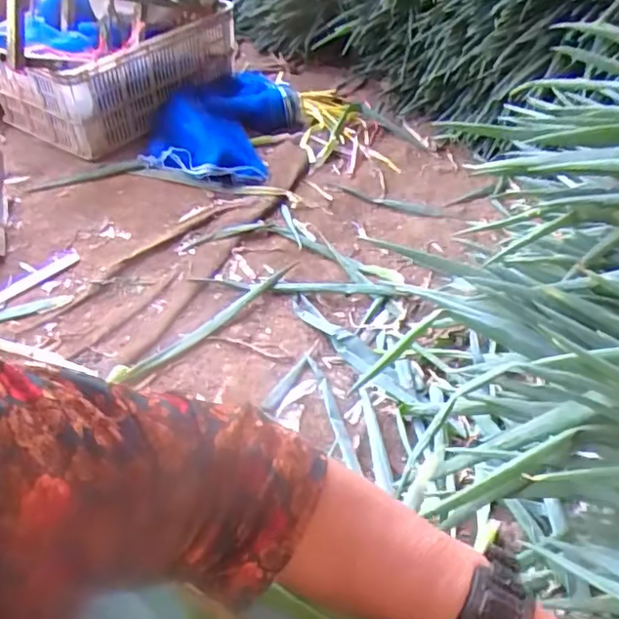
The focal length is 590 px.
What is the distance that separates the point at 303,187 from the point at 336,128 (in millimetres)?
230

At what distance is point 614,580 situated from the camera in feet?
1.903

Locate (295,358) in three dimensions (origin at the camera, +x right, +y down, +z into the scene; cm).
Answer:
(-2.7, 9.4, 112.3)

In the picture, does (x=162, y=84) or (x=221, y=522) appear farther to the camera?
(x=162, y=84)

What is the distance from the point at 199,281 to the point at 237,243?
0.451 ft

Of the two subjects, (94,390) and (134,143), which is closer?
(94,390)

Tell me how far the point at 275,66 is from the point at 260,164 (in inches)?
21.16

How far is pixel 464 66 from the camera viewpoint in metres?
1.563

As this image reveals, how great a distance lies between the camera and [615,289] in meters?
0.591

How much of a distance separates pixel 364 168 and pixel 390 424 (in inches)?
31.11

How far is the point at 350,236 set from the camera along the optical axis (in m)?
1.424

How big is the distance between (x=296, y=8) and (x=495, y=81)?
0.581 m

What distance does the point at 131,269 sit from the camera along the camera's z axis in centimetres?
118.8

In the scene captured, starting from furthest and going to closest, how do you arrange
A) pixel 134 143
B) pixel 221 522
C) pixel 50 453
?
pixel 134 143, pixel 221 522, pixel 50 453

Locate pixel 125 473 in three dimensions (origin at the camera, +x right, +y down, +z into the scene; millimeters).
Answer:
(-84, 75, 268)

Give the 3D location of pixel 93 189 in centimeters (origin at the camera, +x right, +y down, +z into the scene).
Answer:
(-49.8, -27.5, 135.0)

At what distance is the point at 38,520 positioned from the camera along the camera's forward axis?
235 mm

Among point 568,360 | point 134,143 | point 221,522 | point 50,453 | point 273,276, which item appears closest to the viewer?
point 50,453

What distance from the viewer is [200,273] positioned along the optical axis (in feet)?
4.107

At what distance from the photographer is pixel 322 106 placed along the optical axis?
1666mm

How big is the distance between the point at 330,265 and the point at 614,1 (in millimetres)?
918

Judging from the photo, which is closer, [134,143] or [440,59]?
[134,143]

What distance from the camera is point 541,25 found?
1413mm
